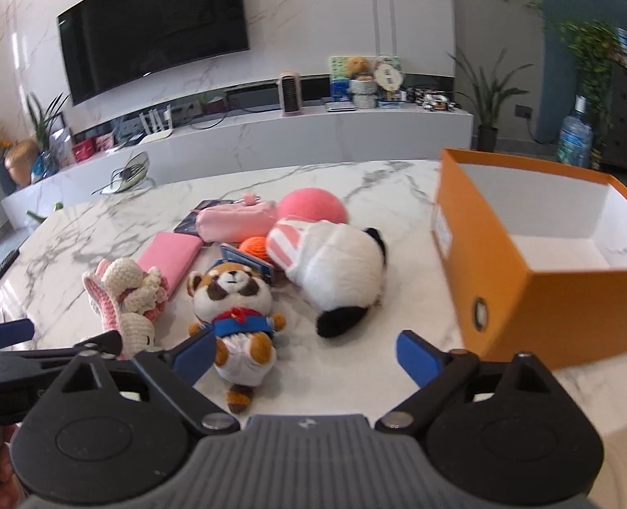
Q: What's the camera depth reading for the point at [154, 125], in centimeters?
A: 154
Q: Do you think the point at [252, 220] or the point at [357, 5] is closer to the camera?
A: point at [252, 220]
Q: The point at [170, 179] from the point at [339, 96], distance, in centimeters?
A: 108
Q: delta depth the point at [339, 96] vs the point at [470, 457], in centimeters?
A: 155
